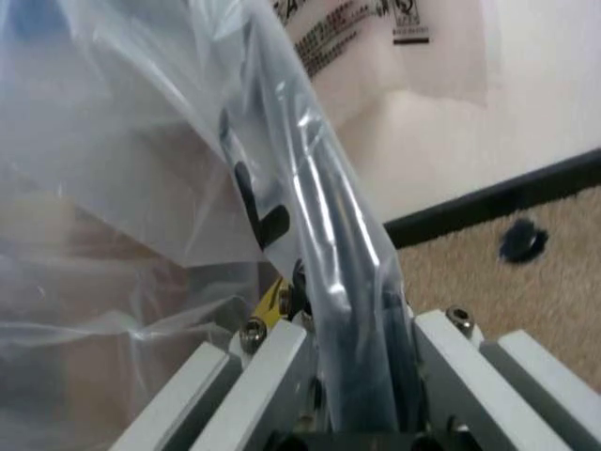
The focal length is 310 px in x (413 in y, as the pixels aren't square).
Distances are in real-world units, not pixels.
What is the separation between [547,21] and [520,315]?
0.797 feet

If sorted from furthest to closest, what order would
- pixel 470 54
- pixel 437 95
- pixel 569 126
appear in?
1. pixel 569 126
2. pixel 437 95
3. pixel 470 54

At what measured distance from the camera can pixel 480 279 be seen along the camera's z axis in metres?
0.406

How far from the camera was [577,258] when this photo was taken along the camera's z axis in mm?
361

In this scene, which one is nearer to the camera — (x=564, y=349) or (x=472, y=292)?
(x=564, y=349)

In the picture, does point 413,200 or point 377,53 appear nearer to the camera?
point 377,53

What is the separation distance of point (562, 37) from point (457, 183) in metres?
0.155

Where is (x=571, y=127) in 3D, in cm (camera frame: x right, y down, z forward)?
(31.8, -8.6, 35.0)

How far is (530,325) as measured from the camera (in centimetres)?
35.7

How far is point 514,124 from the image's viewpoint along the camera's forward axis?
1.166 ft

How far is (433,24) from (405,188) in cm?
19.7

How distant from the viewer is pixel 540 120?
34.9 cm

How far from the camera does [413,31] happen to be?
268 millimetres

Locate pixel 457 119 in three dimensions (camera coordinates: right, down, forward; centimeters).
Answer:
(19.0, -9.5, 36.0)

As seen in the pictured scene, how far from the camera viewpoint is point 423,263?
456 mm

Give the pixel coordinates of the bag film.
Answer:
(282,140)

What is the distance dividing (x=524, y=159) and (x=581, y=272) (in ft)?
0.386

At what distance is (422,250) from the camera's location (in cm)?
46.6
